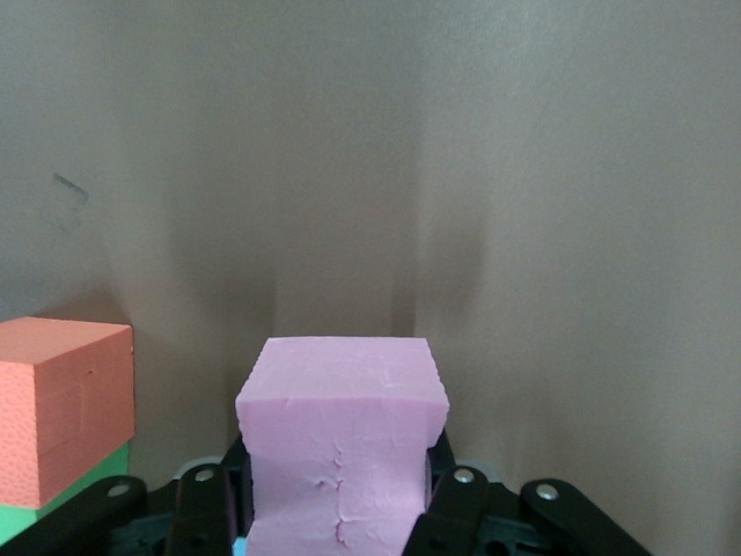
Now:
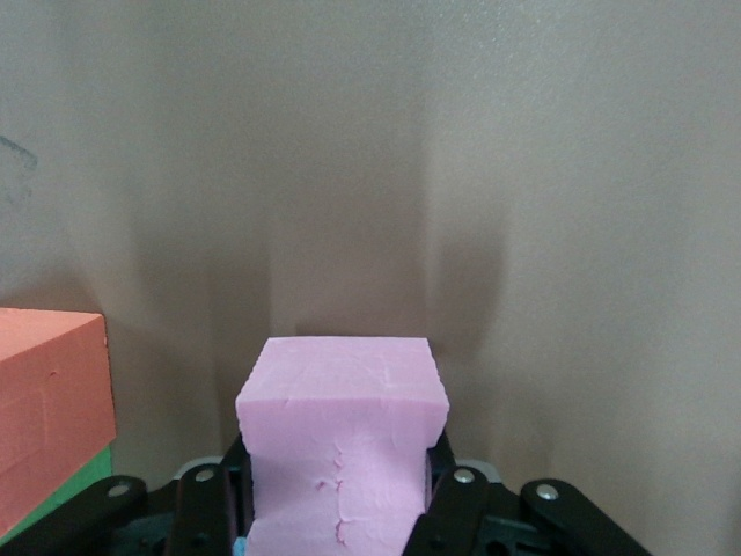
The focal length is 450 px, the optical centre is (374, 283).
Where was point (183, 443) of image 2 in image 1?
[193, 442]
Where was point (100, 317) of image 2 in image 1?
[129, 328]
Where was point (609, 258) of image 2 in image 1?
[560, 284]
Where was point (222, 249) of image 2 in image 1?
[236, 272]
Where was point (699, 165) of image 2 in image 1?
[629, 208]
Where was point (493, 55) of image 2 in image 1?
[460, 119]
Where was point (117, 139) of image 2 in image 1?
[155, 180]
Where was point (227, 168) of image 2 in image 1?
[243, 205]
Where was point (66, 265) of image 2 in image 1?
[104, 283]
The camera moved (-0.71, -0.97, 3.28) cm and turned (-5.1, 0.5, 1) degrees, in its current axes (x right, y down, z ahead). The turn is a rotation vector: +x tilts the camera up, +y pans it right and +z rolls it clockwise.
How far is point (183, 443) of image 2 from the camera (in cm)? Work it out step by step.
Same point in image 1: (193, 442)
Lens distortion: small
With the camera's turn undone = (193, 442) rotated by (5.1, -0.5, -1) degrees = (196, 402)
Parallax in y = 402 - 443 = -41 px
Pixels from centre = 402 - 283 = 119 px
Depth = (focal length × move down - pixels from centre × move ahead) / parallax = (450 × (-0.97) - 119 × 3.28) / (-41) = (-436.5 - 390.32) / (-41) = -826.82 / (-41) = 20.2 cm
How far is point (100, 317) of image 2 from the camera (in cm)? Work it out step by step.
Same point in image 1: (129, 328)
Lens distortion: small
With the camera's turn undone = (129, 328) rotated by (5.1, -0.5, -1) degrees = (126, 292)
Parallax in x = 126 - 100 = 26 px
Pixels from centre = 126 - 374 = -248 px
Depth = (focal length × move right - pixels from centre × move ahead) / parallax = (450 × (-0.71) - (-248) × 3.28) / 26 = (-319.5 - (-813.44)) / 26 = 493.94 / 26 = 19.0 cm
